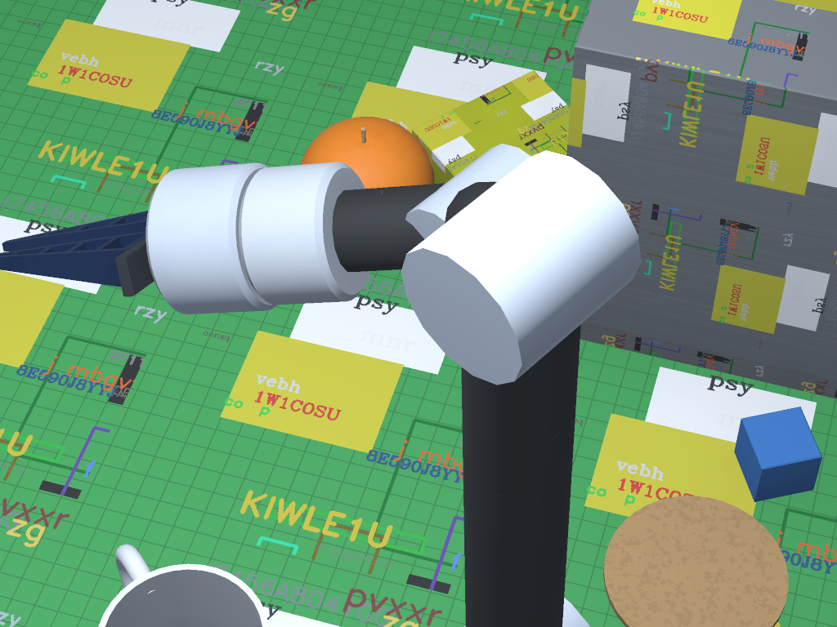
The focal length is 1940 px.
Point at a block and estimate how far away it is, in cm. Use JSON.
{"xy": [777, 454], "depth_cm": 99.8}
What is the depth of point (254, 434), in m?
1.049
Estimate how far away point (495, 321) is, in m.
0.593
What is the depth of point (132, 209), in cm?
114.9
